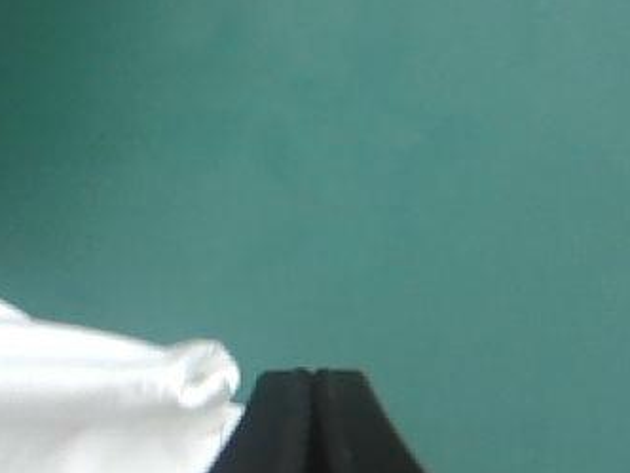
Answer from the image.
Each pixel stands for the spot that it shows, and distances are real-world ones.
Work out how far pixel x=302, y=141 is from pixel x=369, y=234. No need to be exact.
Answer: 6 cm
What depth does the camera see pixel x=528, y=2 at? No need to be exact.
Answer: 49 cm
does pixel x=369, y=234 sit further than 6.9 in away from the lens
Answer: Yep
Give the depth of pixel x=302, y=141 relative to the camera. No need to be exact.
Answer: 43 cm
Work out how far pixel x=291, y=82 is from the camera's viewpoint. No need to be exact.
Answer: 45 cm
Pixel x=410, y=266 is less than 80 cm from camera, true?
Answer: Yep
